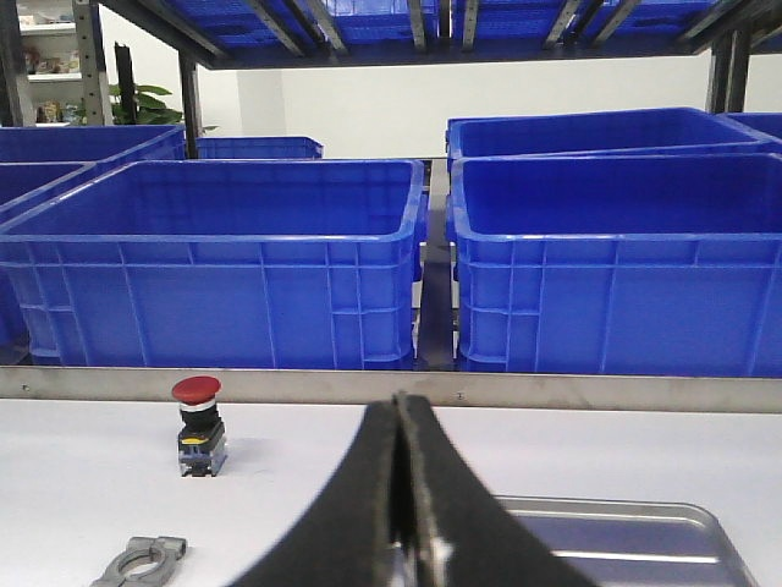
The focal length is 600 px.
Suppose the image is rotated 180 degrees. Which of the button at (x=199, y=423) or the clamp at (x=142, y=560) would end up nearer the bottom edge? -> The button.
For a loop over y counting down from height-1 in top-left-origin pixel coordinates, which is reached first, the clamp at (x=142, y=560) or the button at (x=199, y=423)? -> The clamp.
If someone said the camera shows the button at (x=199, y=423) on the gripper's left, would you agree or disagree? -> Agree.
